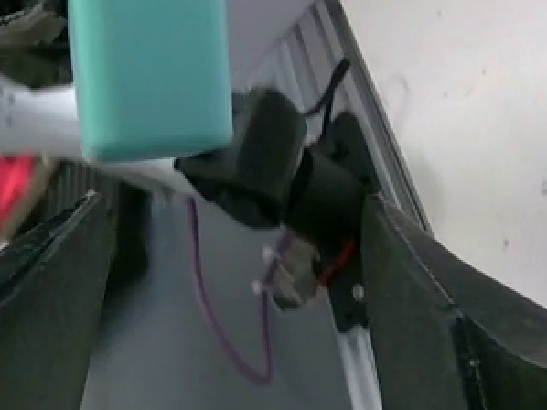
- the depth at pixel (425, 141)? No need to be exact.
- 55 centimeters.
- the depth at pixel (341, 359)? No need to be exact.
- 53 centimeters.
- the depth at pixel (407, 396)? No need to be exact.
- 10 centimeters.
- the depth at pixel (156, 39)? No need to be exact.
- 12 centimeters.
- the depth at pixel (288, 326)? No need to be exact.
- 60 centimeters.
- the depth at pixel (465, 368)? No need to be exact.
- 7 centimeters.
